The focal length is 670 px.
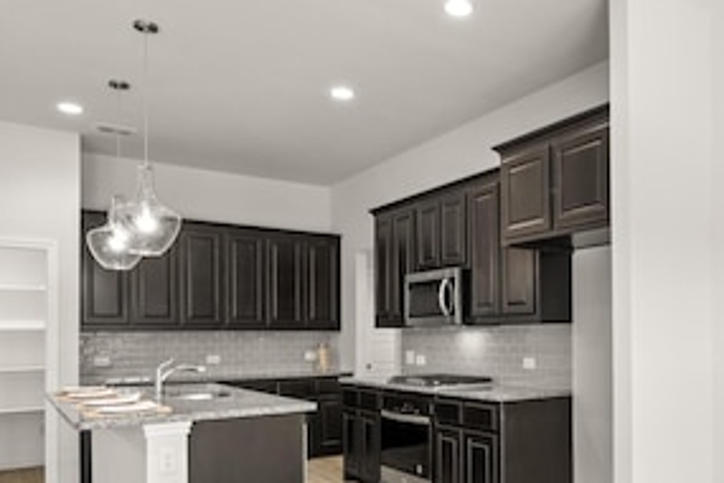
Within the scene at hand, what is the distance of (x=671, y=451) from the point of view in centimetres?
307

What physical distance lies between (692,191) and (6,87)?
470cm

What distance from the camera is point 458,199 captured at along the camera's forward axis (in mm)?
5358

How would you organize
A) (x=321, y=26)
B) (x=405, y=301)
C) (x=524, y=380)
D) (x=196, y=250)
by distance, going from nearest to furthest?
(x=321, y=26)
(x=524, y=380)
(x=405, y=301)
(x=196, y=250)

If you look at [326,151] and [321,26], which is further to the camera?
[326,151]

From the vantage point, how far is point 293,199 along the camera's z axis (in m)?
8.15

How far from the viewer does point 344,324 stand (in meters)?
7.77

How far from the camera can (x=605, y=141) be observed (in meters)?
3.63

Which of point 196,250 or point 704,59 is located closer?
point 704,59

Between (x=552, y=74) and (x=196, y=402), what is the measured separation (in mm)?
3081

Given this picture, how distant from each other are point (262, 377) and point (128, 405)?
3.15 m

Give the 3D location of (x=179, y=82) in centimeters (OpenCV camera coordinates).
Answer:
(-115, -104, 523)

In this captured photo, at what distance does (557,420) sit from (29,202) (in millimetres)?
4697

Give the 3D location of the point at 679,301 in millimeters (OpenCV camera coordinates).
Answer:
(1630, 295, 3202)

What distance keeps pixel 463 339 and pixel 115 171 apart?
379cm

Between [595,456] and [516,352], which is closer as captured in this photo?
[595,456]

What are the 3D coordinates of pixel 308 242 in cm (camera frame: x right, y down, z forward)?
(-50, 5, 772)

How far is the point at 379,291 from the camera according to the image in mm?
6461

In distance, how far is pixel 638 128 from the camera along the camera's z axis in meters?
3.17

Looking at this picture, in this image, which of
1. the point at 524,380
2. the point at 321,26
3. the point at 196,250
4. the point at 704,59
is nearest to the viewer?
the point at 704,59

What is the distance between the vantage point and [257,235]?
749 centimetres

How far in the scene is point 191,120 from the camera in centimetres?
609

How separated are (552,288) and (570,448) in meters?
1.11
